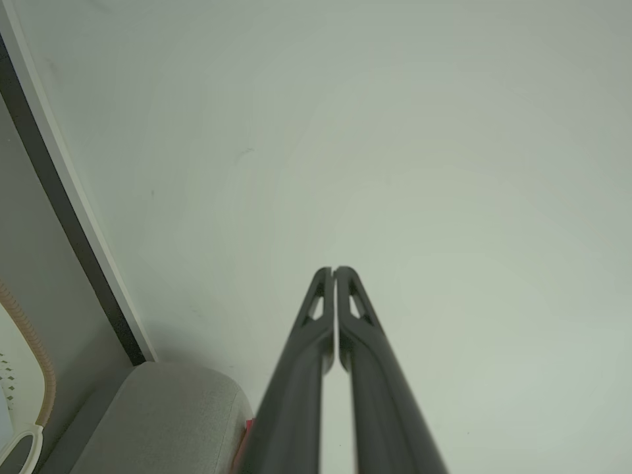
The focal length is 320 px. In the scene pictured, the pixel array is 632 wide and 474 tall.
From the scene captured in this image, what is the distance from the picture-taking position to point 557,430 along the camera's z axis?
0.923 meters

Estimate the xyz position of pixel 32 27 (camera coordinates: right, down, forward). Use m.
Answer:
(-0.403, -0.299, 0.453)

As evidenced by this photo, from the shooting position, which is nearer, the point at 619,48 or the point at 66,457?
the point at 619,48

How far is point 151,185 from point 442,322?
0.662 m

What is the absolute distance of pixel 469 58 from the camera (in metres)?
0.457

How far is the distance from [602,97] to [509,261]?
12.16 inches

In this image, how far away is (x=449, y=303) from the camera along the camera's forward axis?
686 mm

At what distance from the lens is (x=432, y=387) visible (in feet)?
2.726

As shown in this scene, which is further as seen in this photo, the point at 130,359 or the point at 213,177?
the point at 130,359

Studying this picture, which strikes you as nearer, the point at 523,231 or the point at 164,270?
the point at 523,231

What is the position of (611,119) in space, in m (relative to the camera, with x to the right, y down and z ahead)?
(0.464, -0.186, 0.479)

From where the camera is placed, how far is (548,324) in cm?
70.0

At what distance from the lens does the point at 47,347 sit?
1.884 feet

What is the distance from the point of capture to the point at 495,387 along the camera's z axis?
82.3 centimetres

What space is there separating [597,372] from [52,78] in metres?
1.312

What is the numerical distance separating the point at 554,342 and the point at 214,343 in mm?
823

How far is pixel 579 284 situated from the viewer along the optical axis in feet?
2.087

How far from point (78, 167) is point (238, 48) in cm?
34.9

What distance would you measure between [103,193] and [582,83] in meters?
0.806

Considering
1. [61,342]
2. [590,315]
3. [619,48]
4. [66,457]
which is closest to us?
[619,48]

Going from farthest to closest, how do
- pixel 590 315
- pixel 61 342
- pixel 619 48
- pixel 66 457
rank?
pixel 590 315
pixel 61 342
pixel 66 457
pixel 619 48

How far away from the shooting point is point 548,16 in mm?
424

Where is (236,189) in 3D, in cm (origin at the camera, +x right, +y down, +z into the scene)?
(-14.0, -8.2, 57.3)
